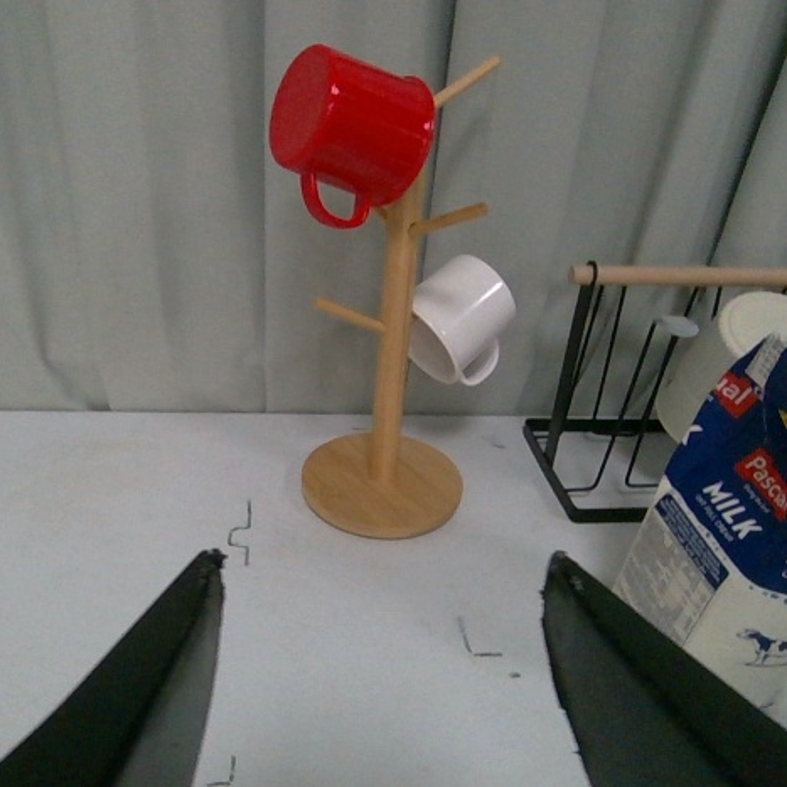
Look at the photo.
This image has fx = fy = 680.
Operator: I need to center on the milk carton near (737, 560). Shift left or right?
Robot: right
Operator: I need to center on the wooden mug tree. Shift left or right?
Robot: right
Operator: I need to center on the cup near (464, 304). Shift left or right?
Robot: right
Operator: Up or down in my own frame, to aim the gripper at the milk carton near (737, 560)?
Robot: down
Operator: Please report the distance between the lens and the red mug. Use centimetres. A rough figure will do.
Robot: 34 cm
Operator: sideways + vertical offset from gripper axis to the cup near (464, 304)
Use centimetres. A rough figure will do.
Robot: right 10 cm / down 9 cm
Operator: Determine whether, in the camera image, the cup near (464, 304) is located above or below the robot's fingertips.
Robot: above
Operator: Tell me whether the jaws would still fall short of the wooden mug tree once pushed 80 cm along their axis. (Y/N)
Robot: N
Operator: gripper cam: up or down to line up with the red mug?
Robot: up
